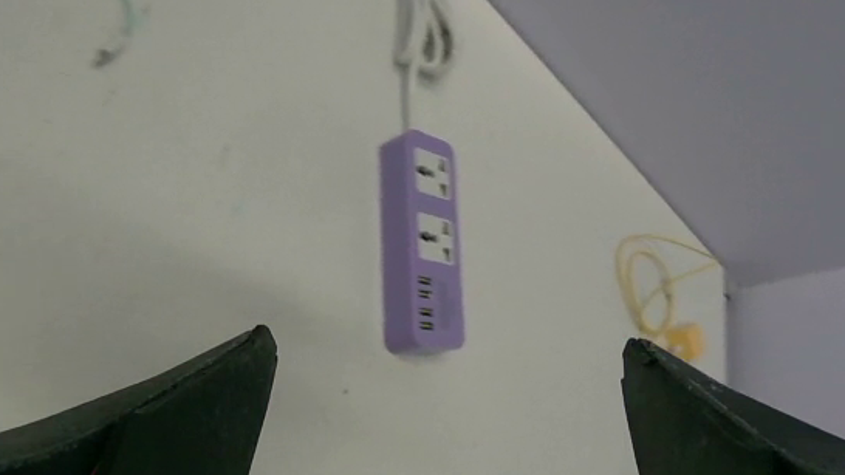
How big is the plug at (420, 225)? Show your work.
Real size ≈ 15.9 cm
Endpoints: (418, 132), (424, 353)
Size in the image = sqrt((424 - 418)^2 + (353 - 132)^2) = 221 px
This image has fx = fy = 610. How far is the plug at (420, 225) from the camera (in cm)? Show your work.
Distance = focal length * real size / size in the image = 610 * 15.9 / 221 = 43.9 cm
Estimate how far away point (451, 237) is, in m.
0.443
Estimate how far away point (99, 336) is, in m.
0.289
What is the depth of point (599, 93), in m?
0.682
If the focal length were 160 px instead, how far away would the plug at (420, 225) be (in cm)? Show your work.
Distance = focal length * real size / size in the image = 160 * 15.9 / 221 = 11.5 cm
